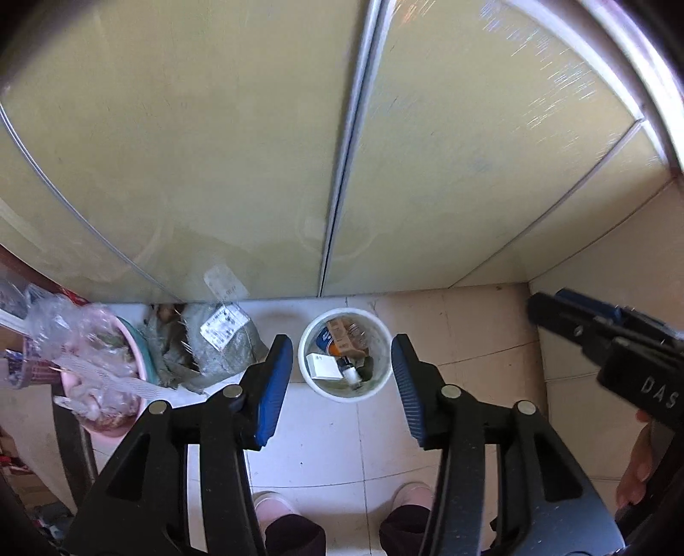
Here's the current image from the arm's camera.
Comparing the brown carton at (342, 338) with pixel (483, 149), the object at greater depth is the brown carton at (342, 338).
Comparing how far pixel (324, 148) and the round white plastic waste bin at (308, 368) are from the camera, the nearer is pixel (324, 148).
Looking at the grey woven sack at (222, 342) and pixel (503, 99), the one further back is the grey woven sack at (222, 342).
Of the pink basin at (137, 368) and pixel (333, 62), the shallower in depth is pixel (333, 62).
